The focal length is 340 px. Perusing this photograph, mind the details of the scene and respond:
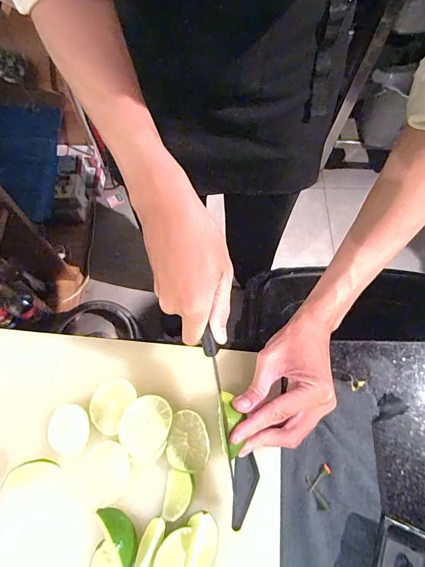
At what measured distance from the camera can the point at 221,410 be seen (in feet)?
1.15

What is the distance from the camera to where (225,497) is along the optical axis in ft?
1.05

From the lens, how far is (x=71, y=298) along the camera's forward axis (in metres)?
1.11

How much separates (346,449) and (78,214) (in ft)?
3.43

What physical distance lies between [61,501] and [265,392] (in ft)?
0.71

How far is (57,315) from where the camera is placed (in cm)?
103.4

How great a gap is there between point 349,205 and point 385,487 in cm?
120.5

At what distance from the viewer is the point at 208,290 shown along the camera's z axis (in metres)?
0.28

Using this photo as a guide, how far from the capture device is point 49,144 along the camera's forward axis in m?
0.93

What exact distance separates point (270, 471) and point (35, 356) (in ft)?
0.91

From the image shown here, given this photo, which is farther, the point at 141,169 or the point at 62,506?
the point at 62,506

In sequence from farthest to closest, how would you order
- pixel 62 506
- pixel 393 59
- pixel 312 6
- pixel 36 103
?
1. pixel 393 59
2. pixel 36 103
3. pixel 312 6
4. pixel 62 506

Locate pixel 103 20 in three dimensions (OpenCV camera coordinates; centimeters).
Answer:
(-9.2, -22.2, 28.5)

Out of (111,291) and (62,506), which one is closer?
(62,506)

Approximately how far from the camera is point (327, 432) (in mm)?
352

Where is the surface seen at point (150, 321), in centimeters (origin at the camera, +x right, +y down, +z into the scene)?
(-21.2, 13.0, 115.7)

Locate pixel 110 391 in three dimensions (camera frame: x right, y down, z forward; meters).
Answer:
(-0.105, 0.112, 0.350)

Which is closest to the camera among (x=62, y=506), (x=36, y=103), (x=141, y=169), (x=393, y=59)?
(x=141, y=169)

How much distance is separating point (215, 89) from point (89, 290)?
2.979ft

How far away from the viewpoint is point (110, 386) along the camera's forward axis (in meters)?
0.35

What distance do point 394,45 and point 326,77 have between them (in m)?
0.94

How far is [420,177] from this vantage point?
310 millimetres

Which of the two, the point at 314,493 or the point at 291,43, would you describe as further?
the point at 291,43
